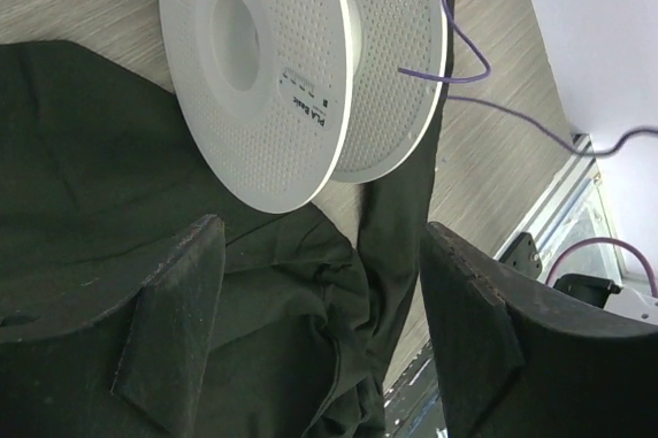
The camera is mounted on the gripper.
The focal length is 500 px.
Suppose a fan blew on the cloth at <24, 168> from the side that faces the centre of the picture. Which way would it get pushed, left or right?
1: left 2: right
1
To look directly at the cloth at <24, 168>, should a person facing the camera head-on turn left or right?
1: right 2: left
1
